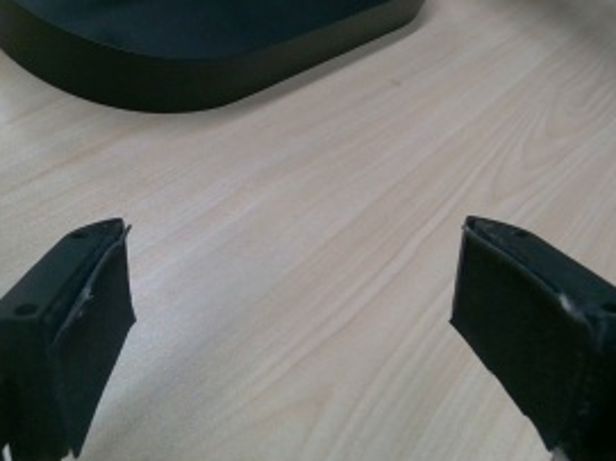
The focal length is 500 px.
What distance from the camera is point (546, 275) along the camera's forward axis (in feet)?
0.263

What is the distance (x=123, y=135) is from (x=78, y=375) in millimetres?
137

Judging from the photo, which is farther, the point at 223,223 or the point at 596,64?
the point at 596,64

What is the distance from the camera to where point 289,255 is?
0.188m

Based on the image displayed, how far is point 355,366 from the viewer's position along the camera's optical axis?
17.4cm

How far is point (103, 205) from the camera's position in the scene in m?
0.168

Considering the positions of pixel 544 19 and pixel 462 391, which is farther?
pixel 544 19

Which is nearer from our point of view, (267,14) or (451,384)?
(451,384)

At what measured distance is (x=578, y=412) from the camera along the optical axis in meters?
0.075

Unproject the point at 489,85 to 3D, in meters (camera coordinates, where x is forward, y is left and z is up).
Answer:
(0.313, -0.109, 0.089)

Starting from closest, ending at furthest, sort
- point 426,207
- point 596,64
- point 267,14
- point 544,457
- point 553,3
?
point 544,457 < point 426,207 < point 267,14 < point 596,64 < point 553,3

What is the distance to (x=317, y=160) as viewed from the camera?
0.727 ft

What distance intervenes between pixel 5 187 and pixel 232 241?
81 millimetres

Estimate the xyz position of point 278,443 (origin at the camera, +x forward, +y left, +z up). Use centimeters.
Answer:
(14.9, 0.9, -6.4)

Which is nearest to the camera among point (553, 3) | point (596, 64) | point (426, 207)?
point (426, 207)

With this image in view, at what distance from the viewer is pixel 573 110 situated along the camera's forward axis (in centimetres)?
33.5

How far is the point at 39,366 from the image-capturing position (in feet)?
0.206

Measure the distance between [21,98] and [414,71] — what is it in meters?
0.210

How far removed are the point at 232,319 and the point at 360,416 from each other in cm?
5.2

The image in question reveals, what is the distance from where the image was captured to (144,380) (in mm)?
143

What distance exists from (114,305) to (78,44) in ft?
0.408

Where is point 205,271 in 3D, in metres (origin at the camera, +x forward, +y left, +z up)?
(0.170, 0.036, -0.014)

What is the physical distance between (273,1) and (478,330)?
0.240 metres
